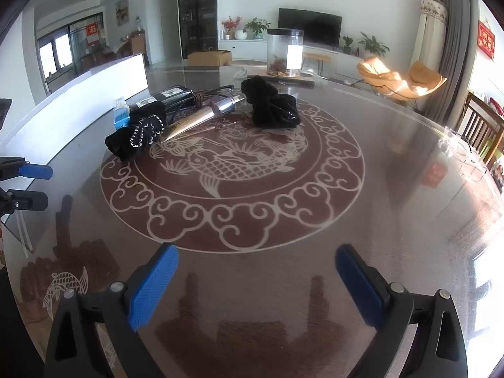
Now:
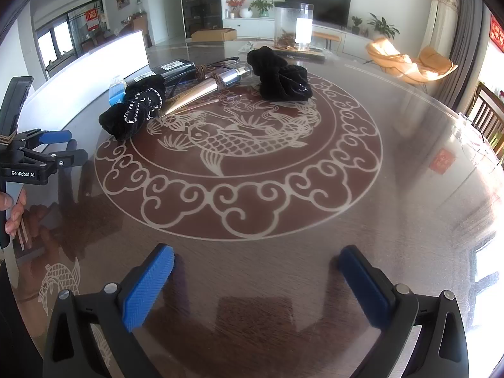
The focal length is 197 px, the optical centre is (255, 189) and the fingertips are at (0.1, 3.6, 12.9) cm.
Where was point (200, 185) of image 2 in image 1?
[200, 206]
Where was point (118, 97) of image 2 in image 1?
[123, 121]
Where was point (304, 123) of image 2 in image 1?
[292, 149]
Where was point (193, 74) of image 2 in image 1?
[191, 101]
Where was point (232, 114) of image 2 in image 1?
[227, 142]
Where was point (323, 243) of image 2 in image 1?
[308, 254]
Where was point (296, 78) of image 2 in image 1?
[285, 106]
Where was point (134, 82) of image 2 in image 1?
[137, 107]
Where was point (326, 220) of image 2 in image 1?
[310, 235]
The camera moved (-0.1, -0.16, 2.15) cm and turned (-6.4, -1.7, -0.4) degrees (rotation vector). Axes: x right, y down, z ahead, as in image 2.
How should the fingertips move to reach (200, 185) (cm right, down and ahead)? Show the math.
Same point in image 1: (200, 206)
Lens distortion: small
Without the rotation = (200, 206) rotated by (6.4, 1.7, 0.4) degrees = (206, 184)
Shift in x = 206 - 200 = 6 px, too small to triangulate
Depth ≈ 14.5 cm
Right of the camera = (x - centre x) * depth / focal length = (200 - 255) * 14.5 / 197 = -4.0 cm
Down from the camera = (y - centre y) * depth / focal length = (185 - 189) * 14.5 / 197 = -0.3 cm
From the fingertips = (right, down, depth) - fingertips = (-4.0, -0.3, 14.5) - (0.1, 3.6, 12.9) = (-4.1, -3.9, 1.6) cm
If I closed now, would that point be between the fingertips? no
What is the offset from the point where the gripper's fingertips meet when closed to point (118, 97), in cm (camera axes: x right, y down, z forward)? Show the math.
Same point in image 1: (123, 121)
Lens distortion: too large to triangulate
Depth ≈ 16.7 cm
Right of the camera ≈ -15.7 cm
Down from the camera ≈ -10.5 cm
From the fingertips = (right, down, depth) - fingertips = (-15.7, -10.5, 16.7) - (0.1, 3.6, 12.9) = (-15.8, -14.1, 3.8) cm
If I closed now, would that point be between the fingertips? no
